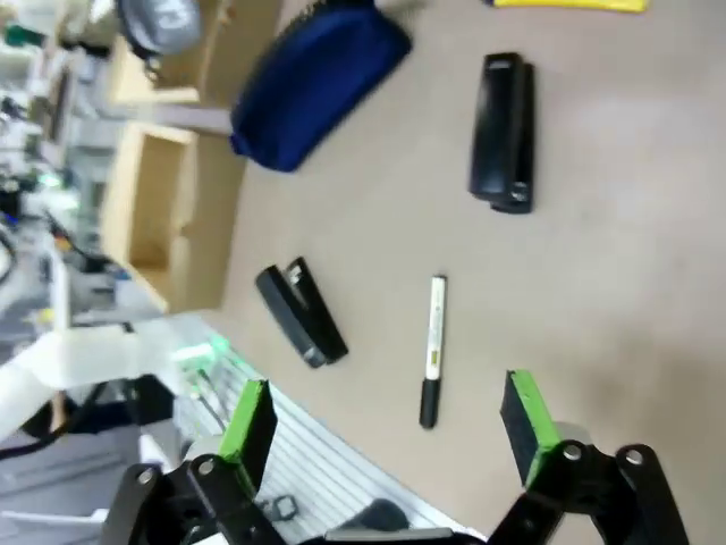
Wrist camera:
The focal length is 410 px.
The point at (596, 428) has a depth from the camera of 265 mm.
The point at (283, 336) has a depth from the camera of 482 mm.
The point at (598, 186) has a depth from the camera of 256 mm.
